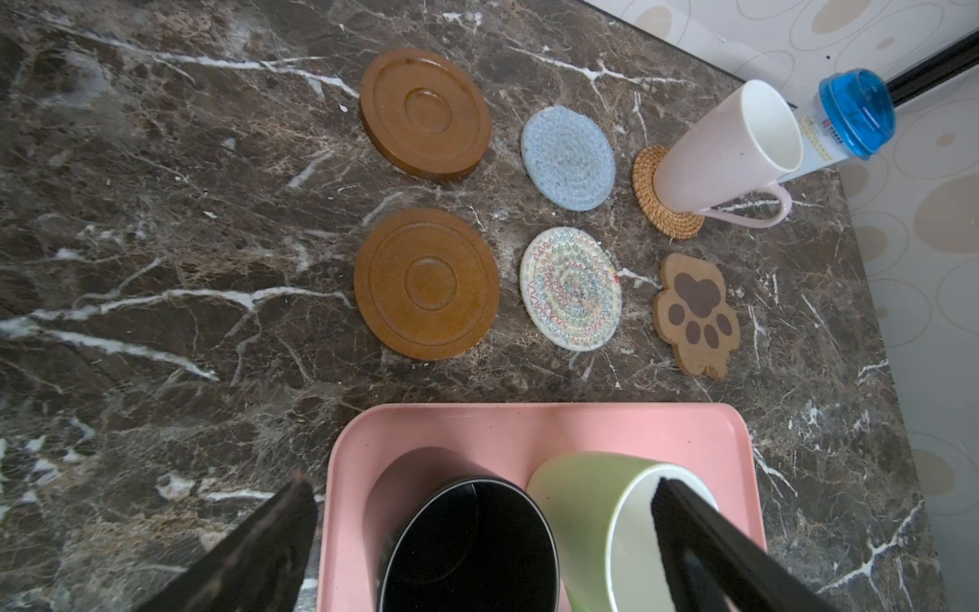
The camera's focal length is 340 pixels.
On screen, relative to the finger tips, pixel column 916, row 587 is lower.
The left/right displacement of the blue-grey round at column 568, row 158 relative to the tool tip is 0.082 m right.
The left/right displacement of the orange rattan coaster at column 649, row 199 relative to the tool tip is 0.177 m right.
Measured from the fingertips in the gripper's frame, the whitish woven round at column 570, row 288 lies 0.076 m right, 0.036 m down and 0.214 m forward.
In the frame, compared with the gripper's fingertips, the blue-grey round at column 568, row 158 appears higher.
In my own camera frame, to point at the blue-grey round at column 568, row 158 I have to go up.
